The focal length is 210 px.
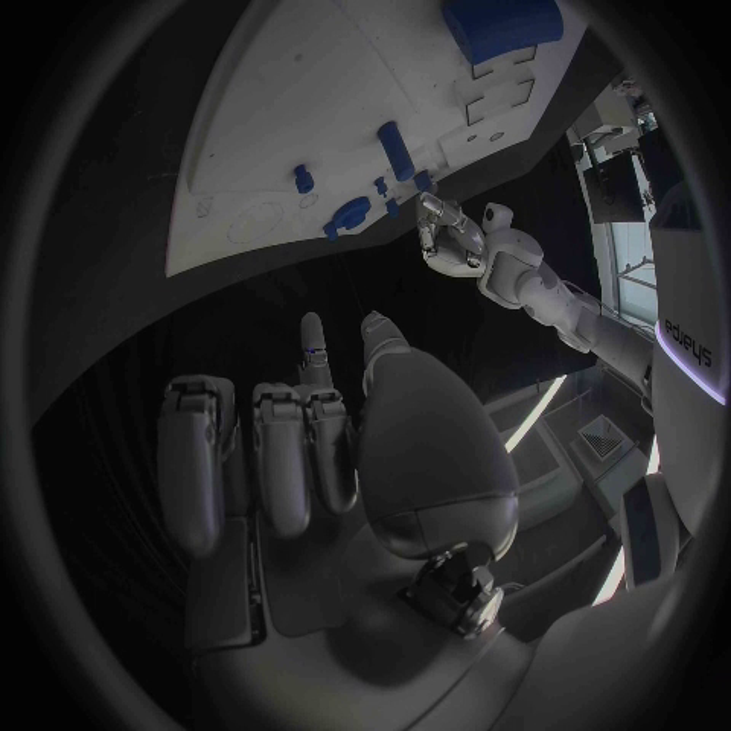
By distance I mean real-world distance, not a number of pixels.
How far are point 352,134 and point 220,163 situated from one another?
101 mm

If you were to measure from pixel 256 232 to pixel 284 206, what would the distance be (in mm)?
47

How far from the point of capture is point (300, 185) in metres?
0.14

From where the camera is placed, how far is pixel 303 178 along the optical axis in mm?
136

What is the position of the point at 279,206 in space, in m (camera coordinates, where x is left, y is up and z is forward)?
(0.089, 0.143, 0.197)

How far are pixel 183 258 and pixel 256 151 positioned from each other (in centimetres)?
13.8

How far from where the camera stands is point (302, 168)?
13.5cm

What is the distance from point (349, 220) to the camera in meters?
0.31

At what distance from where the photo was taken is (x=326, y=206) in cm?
25.8

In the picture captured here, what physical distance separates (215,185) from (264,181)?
0.04m

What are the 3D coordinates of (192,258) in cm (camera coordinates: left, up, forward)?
(18.4, 9.4, 17.2)

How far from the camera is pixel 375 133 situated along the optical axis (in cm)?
13.3

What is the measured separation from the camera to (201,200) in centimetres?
11.5

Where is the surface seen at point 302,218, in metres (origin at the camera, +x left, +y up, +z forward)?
(0.080, 0.165, 0.257)

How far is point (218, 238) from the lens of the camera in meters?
0.18

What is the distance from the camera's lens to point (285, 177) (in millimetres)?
138
